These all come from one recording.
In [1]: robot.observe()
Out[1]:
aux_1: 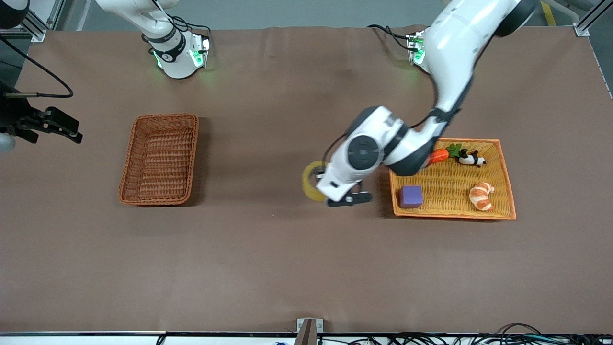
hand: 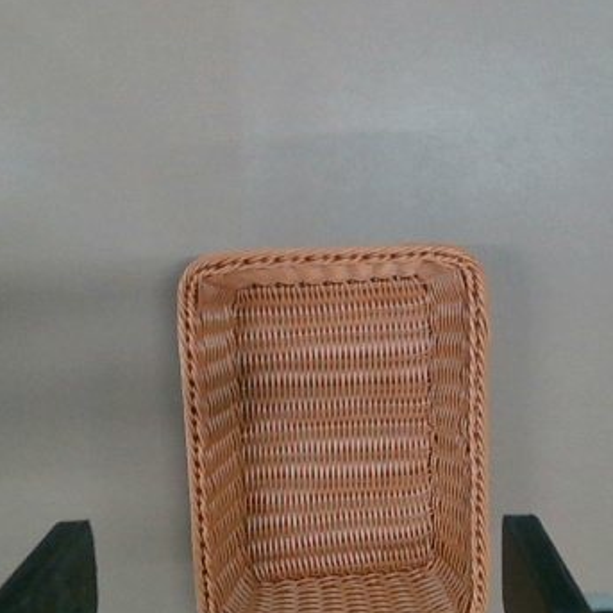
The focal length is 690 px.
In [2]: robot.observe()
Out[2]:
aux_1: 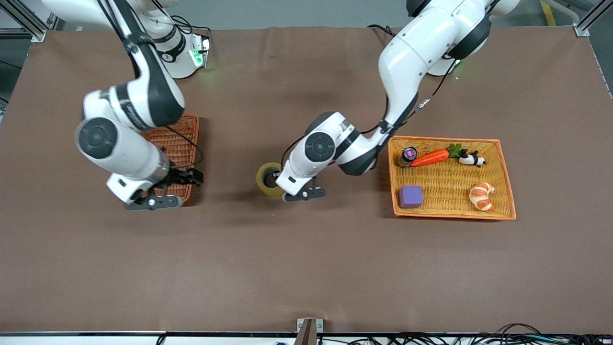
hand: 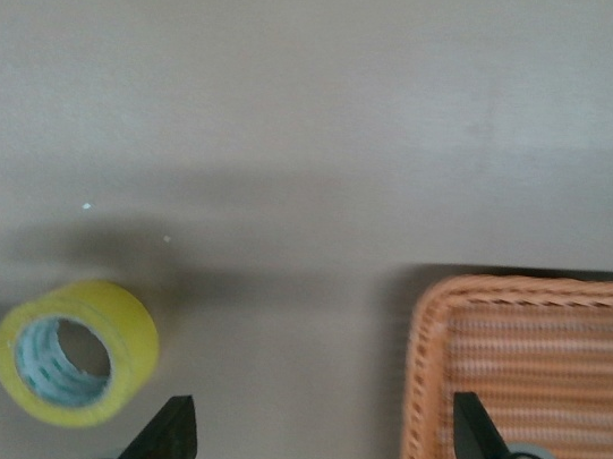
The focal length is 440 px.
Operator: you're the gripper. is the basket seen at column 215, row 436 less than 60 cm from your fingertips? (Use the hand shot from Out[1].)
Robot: yes
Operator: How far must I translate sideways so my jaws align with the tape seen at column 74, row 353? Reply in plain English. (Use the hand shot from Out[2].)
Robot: I'd say 22.5 cm left.
